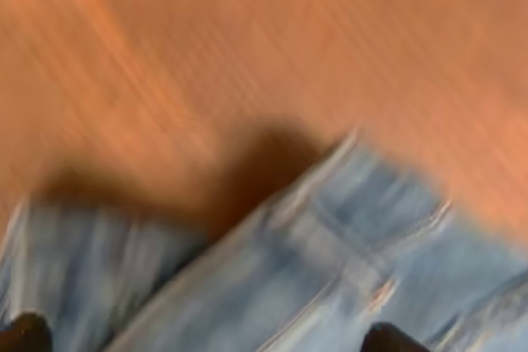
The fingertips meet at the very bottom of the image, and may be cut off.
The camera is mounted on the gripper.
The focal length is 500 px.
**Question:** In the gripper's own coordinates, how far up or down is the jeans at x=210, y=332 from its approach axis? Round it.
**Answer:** down: 7 centimetres

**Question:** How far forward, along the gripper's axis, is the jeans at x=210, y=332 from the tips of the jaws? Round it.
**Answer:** 7 centimetres

